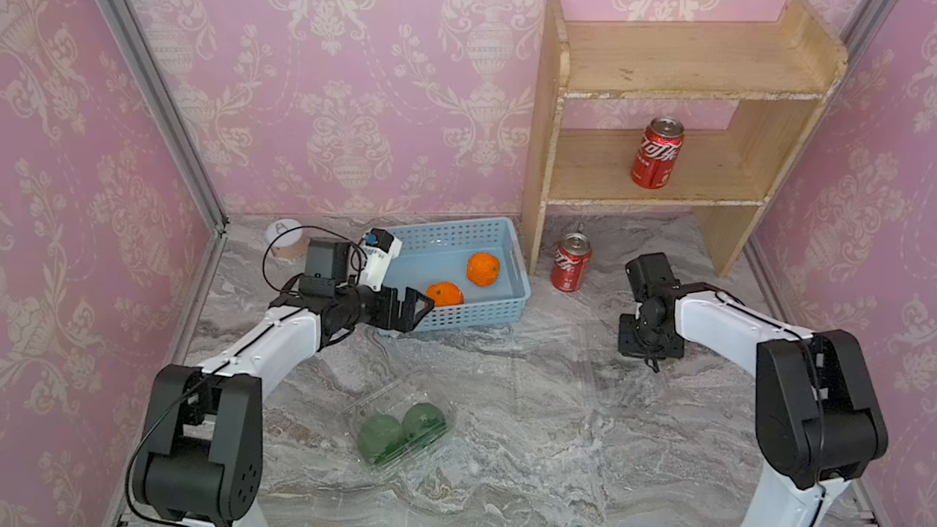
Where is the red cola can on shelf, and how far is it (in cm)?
(653, 168), 95.0 cm
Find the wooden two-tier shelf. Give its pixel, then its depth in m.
(731, 176), 0.998 m
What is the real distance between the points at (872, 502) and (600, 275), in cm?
57.3
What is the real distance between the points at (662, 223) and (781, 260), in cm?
24.9
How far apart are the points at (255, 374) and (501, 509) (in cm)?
48.6
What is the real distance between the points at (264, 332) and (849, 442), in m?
0.586
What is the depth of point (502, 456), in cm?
89.6
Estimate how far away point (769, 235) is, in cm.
121.4
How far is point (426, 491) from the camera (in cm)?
86.2
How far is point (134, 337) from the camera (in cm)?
96.9
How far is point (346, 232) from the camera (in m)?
1.208
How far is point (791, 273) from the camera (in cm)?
113.1
